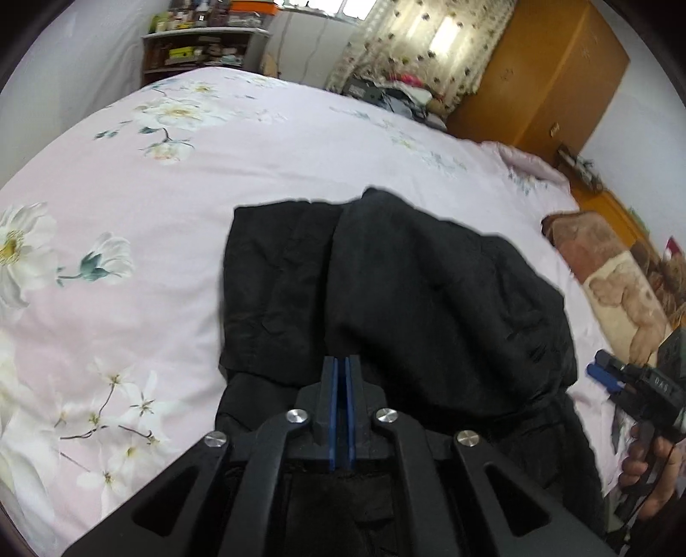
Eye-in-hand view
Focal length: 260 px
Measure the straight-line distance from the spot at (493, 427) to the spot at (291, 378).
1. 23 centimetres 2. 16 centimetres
2
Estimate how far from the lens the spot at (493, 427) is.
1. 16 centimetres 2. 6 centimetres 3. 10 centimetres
1
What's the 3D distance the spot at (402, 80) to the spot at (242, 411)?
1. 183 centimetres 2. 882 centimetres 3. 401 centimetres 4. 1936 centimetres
1
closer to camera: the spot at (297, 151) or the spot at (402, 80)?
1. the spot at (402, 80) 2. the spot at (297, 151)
2
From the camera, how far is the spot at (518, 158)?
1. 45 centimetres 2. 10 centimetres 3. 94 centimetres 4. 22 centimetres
3
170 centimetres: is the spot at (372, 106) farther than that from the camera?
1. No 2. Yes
1
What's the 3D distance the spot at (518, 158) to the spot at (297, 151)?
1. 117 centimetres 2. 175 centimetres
1
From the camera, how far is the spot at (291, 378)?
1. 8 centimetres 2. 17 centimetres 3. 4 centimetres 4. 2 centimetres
2
